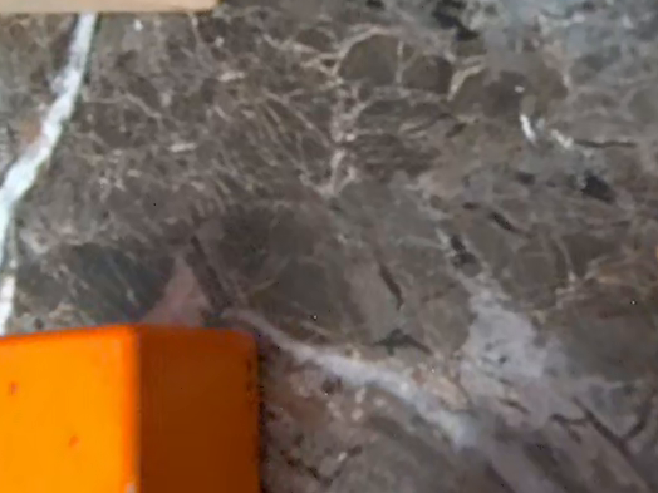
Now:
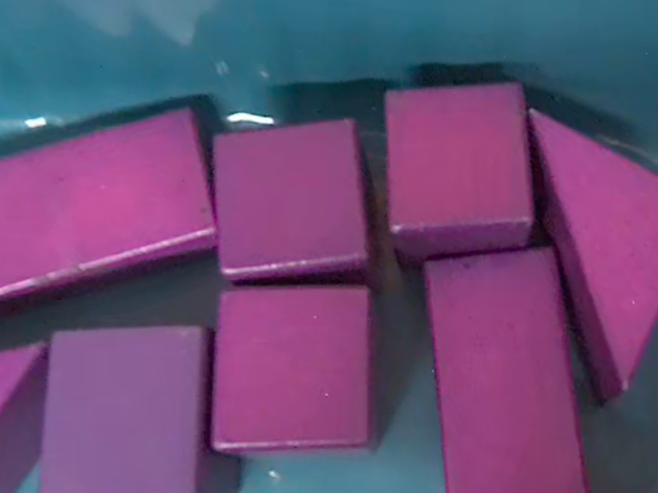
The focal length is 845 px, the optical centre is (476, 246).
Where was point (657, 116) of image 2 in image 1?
out of view
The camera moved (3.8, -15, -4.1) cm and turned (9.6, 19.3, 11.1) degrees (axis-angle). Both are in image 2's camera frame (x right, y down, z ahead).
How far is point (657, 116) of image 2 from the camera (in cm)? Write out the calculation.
Match in image 1: out of view, so can't triangulate
Estimated depth: about 18.7 cm
